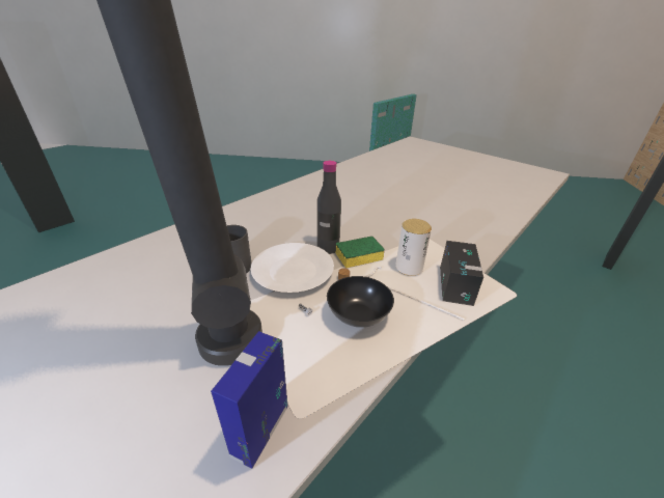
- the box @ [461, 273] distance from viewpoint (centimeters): 68.8
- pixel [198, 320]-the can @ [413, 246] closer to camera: pixel [198, 320]
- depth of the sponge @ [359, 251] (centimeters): 82.5
